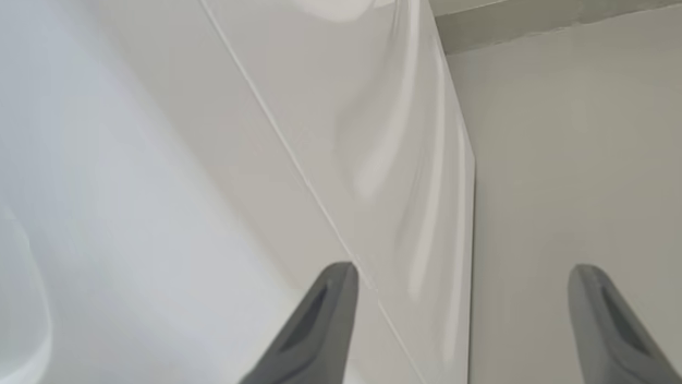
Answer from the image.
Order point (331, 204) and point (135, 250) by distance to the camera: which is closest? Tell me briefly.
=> Closer: point (135, 250)
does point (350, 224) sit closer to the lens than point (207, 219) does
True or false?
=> false
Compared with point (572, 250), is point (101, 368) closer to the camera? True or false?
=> true
